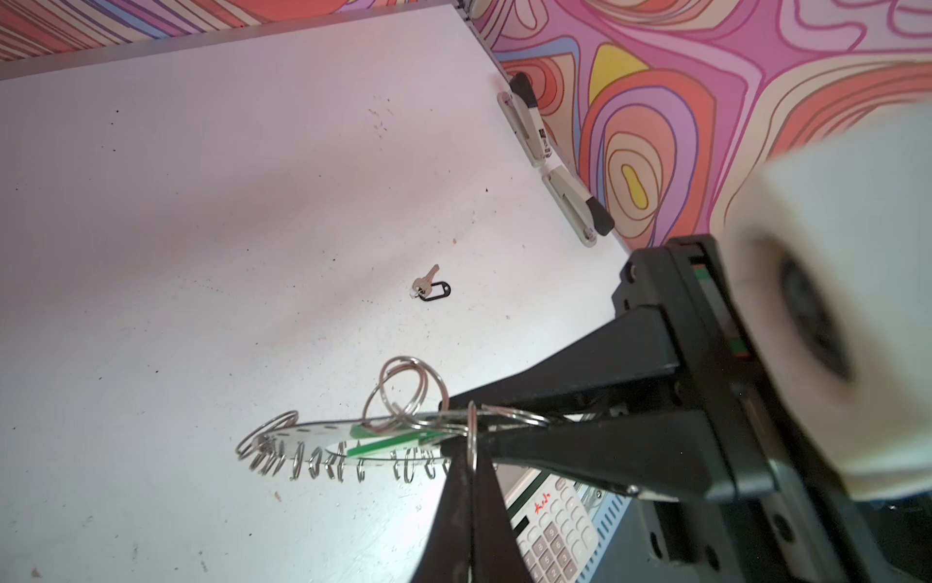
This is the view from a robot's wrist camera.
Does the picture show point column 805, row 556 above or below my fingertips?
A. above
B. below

B

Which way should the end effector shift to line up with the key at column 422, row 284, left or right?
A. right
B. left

B

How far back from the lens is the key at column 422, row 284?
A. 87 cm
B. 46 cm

B

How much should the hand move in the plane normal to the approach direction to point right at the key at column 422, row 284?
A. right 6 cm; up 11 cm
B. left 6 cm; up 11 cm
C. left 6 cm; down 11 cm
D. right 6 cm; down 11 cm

C

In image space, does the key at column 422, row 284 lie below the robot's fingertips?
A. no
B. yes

A

